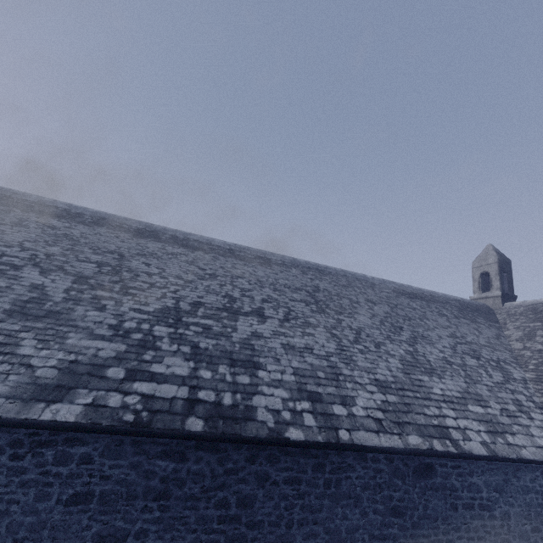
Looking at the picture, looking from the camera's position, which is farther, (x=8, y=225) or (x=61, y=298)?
(x=8, y=225)

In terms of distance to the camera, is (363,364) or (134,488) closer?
(134,488)

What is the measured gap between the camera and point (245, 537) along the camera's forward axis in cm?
503

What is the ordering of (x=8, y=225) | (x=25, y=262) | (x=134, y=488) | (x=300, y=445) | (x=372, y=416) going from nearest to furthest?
(x=134, y=488)
(x=300, y=445)
(x=372, y=416)
(x=25, y=262)
(x=8, y=225)

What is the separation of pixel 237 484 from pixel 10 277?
24.6ft

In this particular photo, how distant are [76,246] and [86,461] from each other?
7.12m

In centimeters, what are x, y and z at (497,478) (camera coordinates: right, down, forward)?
(566, 517, 680)

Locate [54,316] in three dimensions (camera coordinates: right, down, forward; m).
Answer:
(-5.07, 1.06, 6.36)

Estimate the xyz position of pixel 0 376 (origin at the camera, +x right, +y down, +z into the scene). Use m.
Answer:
(-4.82, 1.86, 4.83)

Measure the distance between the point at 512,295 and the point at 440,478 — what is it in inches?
579

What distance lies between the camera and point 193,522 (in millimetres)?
4863

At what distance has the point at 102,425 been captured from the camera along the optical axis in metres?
4.64

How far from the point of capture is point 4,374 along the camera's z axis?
4.88 metres

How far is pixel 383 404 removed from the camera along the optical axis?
7.04m

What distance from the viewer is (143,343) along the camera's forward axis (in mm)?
6414

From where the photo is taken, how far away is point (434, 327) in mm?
11688

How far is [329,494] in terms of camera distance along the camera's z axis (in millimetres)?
5605

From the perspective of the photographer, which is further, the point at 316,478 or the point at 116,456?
the point at 316,478

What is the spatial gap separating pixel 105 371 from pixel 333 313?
746 cm

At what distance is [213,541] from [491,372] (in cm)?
1058

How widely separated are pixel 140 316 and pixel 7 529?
13.6 feet

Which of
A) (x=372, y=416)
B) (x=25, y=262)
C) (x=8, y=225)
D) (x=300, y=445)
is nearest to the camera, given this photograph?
(x=300, y=445)

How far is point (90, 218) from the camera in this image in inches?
443
